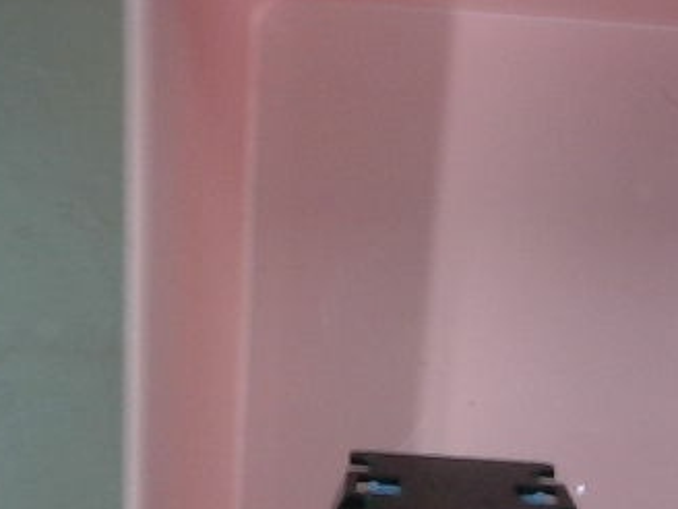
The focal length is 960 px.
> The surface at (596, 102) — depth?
The distance between the camera and the surface at (596, 102) comes out to 299 millimetres.
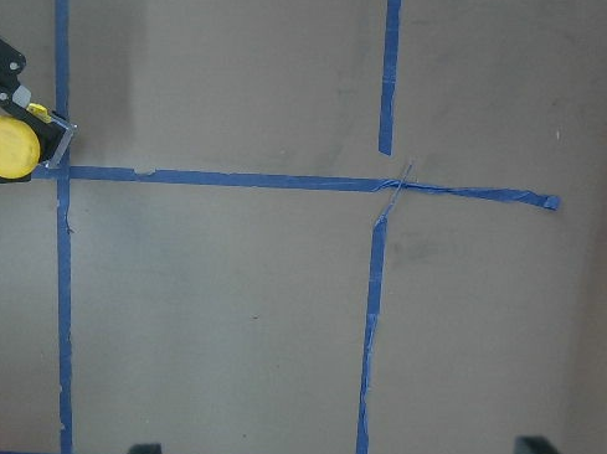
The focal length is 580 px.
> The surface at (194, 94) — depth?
The distance between the camera and the surface at (194, 94) comes out to 425 millimetres.
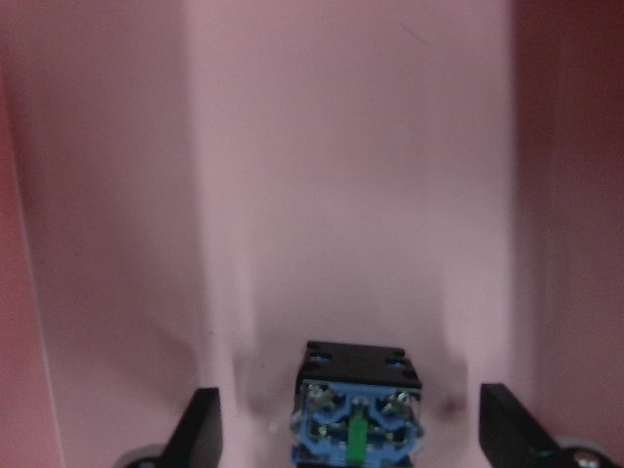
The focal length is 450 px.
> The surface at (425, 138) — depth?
The distance between the camera and the surface at (425, 138) comes out to 139 millimetres.
